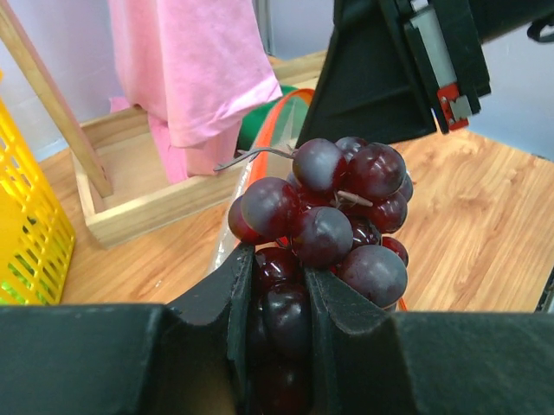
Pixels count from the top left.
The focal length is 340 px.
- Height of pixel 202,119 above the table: 7.7 inches.
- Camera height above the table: 14.4 inches.
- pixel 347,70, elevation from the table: 11.2 inches.
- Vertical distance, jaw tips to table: 9.4 inches.
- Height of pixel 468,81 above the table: 11.6 inches.
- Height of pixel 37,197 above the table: 4.2 inches.
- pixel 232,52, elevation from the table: 9.5 inches.
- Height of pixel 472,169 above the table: 0.0 inches.
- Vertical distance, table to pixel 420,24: 12.3 inches.
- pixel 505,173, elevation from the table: 0.0 inches.
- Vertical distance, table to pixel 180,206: 0.9 inches.
